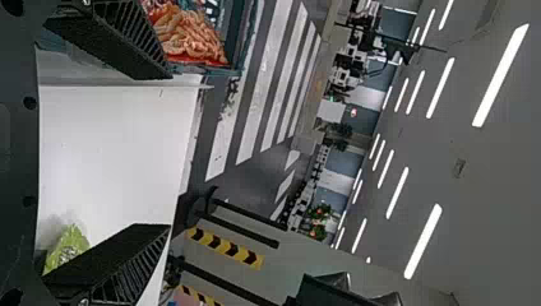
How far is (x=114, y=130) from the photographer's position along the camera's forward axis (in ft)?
1.575

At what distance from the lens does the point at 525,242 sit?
2.161 metres

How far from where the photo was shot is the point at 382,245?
5.953 meters

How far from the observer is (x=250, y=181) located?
4381 mm

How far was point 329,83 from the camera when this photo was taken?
362.09 inches

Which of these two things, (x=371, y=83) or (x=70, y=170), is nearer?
(x=70, y=170)

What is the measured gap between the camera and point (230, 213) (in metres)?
3.311

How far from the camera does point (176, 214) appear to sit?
242.6 cm

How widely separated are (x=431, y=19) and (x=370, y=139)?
6.764 m

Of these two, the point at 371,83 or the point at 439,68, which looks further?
the point at 371,83

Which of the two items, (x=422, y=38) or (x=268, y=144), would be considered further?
(x=422, y=38)

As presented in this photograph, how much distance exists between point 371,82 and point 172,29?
15310 mm

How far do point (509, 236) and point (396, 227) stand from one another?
3278mm

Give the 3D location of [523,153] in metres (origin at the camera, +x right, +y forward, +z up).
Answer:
(2.330, 2.525, -0.018)

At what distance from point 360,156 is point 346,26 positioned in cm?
976.3

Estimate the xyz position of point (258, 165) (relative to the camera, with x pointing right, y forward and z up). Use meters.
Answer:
(-0.199, 4.498, -0.217)

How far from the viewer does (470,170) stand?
132.15 inches
